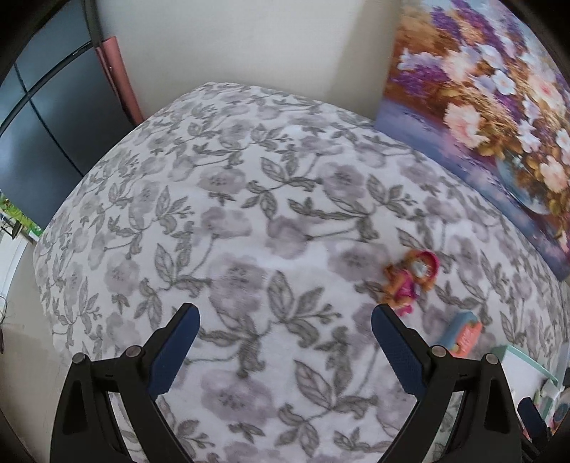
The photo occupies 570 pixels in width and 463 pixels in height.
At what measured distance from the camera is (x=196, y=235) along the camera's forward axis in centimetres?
25.5

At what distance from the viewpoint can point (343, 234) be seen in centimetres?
24.8

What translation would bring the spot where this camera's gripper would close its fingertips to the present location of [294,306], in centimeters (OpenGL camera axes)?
(1.0, -2.7, -8.3)

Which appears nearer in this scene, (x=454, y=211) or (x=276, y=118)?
(x=454, y=211)

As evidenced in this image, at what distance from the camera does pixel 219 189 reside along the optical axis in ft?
0.939

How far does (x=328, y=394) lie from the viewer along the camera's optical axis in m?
0.172

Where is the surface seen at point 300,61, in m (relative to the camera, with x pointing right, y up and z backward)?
(0.037, 0.416, -0.365)

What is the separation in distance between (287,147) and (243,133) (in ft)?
0.304

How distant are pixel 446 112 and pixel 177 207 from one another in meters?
0.446

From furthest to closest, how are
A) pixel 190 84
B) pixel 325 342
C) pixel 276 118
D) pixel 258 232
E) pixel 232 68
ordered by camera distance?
pixel 190 84
pixel 232 68
pixel 276 118
pixel 258 232
pixel 325 342

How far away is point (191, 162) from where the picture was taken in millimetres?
318

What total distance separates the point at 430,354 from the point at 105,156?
0.640 metres

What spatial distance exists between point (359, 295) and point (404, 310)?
2.01 inches

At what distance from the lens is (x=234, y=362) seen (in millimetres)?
189

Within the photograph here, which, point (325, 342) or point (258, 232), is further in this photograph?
point (258, 232)

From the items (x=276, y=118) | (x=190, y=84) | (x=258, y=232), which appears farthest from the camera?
(x=190, y=84)

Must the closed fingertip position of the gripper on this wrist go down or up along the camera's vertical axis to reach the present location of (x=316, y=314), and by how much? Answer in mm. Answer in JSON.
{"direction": "down", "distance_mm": 35}

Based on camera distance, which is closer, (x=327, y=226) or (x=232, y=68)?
(x=327, y=226)

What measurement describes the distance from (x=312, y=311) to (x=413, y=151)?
12.84 inches

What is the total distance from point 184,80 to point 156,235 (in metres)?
0.708

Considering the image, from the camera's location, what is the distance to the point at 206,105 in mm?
412

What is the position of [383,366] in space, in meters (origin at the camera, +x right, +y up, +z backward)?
(0.100, -0.123, -0.180)

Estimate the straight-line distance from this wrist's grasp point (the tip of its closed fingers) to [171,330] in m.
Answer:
0.069

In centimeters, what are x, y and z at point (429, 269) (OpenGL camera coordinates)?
(15.3, -2.6, -19.3)

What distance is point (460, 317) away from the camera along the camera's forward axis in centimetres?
17.8

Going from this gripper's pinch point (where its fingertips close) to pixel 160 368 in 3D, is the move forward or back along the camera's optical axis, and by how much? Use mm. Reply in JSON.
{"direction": "back", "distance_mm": 66}

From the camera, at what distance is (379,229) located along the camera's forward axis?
248mm
